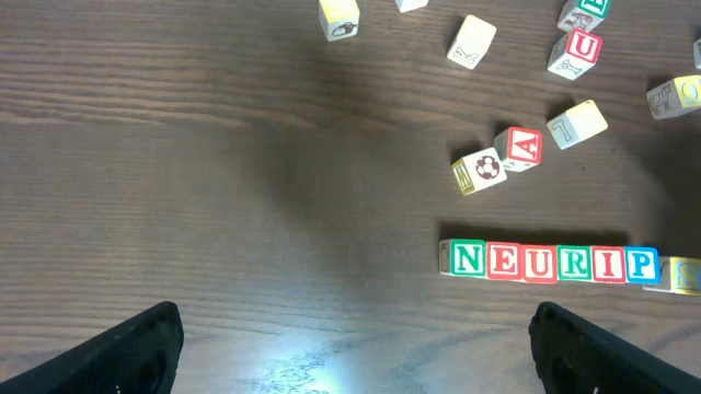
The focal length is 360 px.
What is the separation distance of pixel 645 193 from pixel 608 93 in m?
0.104

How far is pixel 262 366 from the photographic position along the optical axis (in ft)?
0.947

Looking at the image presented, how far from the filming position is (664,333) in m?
0.317

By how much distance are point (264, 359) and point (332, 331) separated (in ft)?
0.195

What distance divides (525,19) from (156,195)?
1.294 ft

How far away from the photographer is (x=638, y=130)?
0.349m

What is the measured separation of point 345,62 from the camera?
1.111 ft

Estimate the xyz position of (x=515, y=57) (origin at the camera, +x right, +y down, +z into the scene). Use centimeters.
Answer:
(16.2, -14.0, 35.3)

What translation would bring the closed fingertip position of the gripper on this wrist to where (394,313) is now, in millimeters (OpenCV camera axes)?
(36, 65, 208)

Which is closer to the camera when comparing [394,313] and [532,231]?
[394,313]

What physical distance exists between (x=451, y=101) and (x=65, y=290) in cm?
37.4

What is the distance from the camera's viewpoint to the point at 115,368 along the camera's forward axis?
0.074m

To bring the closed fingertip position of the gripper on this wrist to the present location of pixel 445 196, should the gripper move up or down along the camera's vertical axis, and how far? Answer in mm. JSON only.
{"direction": "up", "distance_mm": 35}

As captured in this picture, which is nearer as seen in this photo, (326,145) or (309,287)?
(309,287)

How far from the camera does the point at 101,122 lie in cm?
31.3

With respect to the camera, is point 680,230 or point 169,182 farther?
point 680,230

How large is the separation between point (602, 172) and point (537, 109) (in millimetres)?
86

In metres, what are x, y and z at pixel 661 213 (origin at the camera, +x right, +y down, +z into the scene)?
(0.294, 0.016, 0.336)

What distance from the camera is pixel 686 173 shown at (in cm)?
34.5

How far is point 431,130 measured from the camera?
0.333m

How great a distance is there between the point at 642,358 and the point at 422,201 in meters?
0.259

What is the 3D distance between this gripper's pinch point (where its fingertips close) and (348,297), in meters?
0.214

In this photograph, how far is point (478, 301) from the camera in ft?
1.017

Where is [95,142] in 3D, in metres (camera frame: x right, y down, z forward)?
(-0.226, -0.048, 0.309)

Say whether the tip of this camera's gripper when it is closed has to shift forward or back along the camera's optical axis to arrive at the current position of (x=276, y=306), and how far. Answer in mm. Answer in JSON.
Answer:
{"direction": "forward", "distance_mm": 202}
